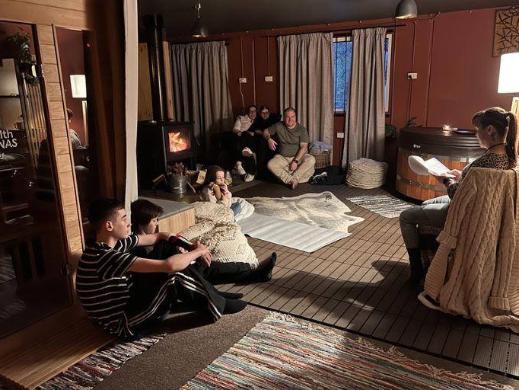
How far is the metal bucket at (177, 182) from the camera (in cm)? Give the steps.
Opposite edges: (177, 174), (177, 194)
True span ≈ 23.3 cm
Span in the image = 194 - 174 = 20 px
Focal length ≈ 430 px
Depth = focal length · true span / span in the image = 430 · 23.3 / 20 = 500.9 cm
